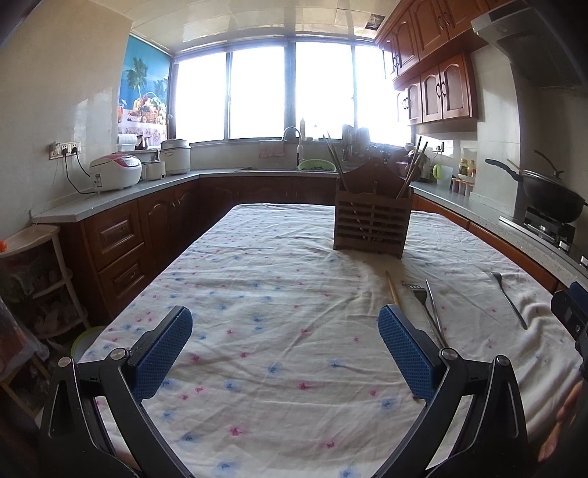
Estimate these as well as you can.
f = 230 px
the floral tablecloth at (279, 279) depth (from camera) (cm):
33.3
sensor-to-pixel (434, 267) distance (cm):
36.0
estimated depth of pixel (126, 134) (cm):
134.3
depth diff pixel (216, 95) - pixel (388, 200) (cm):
164.2
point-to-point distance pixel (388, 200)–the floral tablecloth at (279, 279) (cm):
23.9
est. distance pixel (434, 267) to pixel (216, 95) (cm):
253.1
